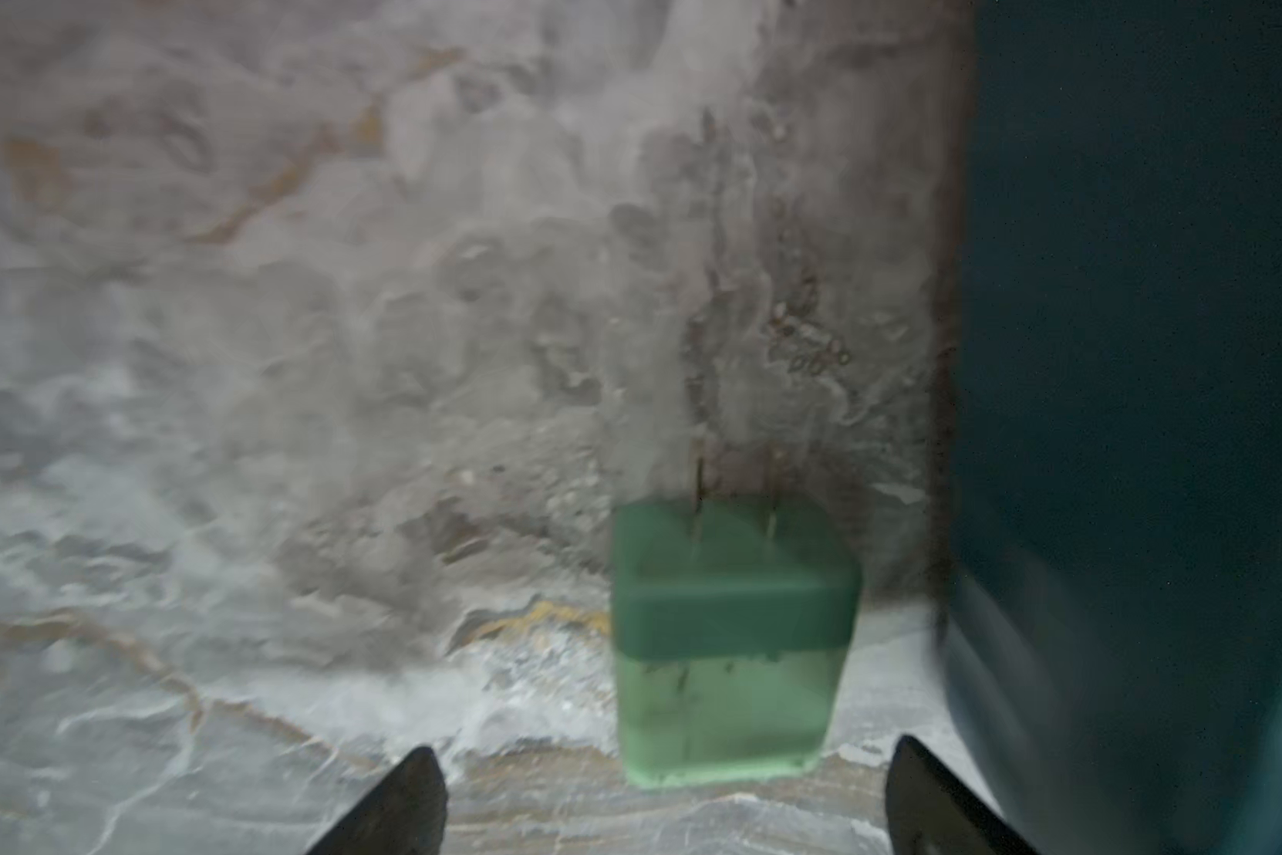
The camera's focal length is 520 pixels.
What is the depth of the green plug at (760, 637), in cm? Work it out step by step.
True size ~ 4.0 cm
Edges: (612, 637), (853, 637)
Size in pixels = 853 - 612 = 241 px
Depth = focal length * true size / size in pixels = 520 * 4.0 / 241 = 8.6 cm
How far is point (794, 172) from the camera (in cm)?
7.9
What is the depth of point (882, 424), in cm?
9.8
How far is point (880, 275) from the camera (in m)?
0.09
